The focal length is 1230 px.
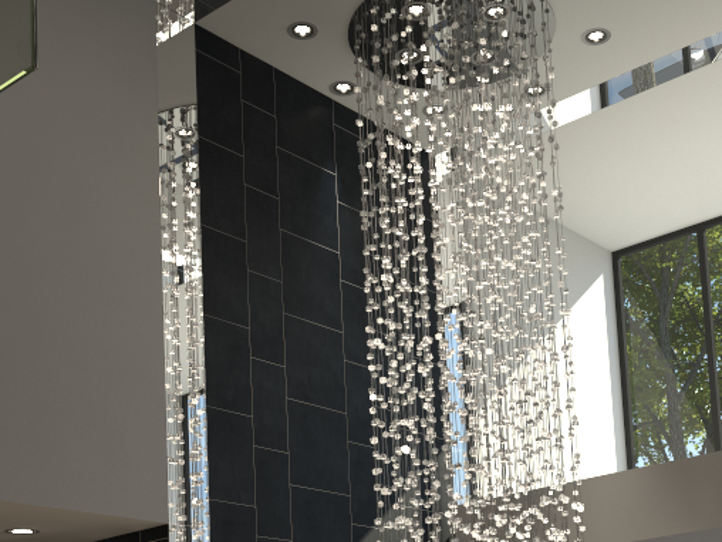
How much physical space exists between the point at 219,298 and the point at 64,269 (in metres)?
1.09

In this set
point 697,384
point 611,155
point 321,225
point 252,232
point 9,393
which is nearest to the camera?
point 9,393

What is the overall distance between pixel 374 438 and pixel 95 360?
1638mm

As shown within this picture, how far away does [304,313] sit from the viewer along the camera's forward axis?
8221 millimetres

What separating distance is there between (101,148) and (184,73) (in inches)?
36.4

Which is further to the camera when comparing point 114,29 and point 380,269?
point 380,269

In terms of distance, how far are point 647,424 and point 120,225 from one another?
18.2 feet

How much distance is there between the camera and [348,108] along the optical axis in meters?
9.19

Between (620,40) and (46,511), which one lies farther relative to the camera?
(620,40)

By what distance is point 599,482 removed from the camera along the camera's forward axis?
8409 millimetres

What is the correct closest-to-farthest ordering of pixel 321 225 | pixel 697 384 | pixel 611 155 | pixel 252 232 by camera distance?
pixel 252 232 → pixel 321 225 → pixel 611 155 → pixel 697 384

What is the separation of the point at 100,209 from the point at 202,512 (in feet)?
5.74

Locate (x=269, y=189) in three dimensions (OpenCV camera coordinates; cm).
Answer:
(-58, -48, 831)

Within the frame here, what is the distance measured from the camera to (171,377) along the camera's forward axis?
720 cm

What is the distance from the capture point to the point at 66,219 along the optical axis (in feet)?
23.0

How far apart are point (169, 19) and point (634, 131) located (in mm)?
3531

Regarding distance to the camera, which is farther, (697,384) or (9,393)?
(697,384)

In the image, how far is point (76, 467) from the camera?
6519mm

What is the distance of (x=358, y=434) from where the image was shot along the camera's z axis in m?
8.27

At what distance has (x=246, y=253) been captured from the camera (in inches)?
314

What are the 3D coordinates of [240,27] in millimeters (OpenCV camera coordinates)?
(-721, -1431, 8292)

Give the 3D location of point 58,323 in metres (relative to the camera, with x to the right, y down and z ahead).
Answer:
(-1.59, 0.29, 6.74)

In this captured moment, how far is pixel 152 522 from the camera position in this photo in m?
6.82
